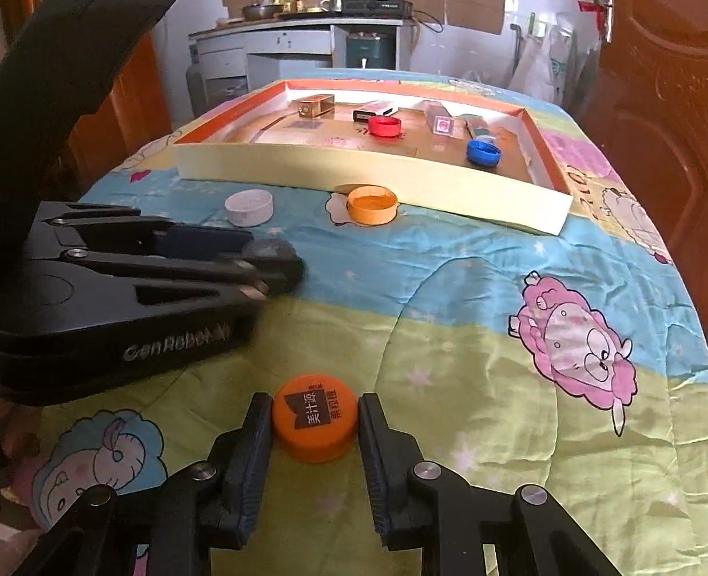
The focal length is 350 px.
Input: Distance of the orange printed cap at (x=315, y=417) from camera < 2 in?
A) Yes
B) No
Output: B
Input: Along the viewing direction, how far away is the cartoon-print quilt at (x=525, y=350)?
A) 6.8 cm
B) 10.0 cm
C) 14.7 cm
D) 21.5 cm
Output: C
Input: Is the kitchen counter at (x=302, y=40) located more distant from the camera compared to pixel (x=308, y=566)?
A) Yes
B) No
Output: A
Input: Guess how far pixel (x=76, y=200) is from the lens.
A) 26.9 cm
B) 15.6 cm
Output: A
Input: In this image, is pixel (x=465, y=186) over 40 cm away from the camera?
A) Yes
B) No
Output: B
